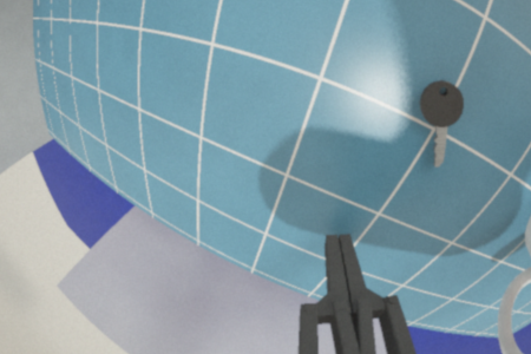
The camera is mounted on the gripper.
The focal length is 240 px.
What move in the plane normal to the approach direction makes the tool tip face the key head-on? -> Right: 3.6 cm / up: 8.9 cm
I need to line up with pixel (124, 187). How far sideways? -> Left: 20.2 cm
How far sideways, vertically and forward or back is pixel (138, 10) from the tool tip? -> Left: 12.4 cm / up: 14.0 cm / forward: 4.1 cm
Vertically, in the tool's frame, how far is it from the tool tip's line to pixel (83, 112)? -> Up: 6.5 cm
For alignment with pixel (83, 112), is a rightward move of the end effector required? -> No
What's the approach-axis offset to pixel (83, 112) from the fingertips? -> Approximately 7.8 cm
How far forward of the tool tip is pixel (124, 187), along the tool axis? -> Approximately 6.9 cm
